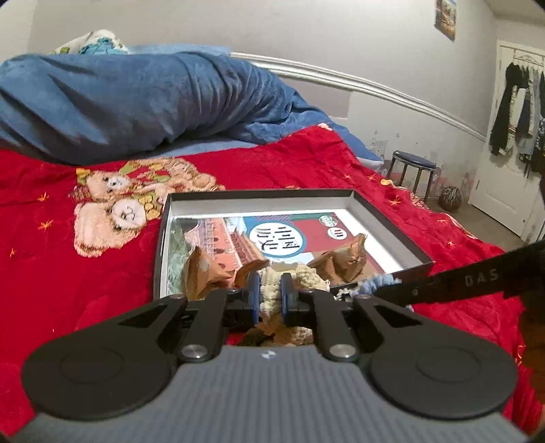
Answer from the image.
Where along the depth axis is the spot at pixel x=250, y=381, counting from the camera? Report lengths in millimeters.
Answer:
49mm
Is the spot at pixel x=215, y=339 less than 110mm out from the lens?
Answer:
yep
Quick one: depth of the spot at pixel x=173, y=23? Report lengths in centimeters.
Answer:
87.0cm
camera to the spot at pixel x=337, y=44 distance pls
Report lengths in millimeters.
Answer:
1149mm
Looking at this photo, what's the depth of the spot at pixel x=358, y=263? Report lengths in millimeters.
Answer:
283mm
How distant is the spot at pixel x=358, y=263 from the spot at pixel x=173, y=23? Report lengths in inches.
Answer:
49.4in
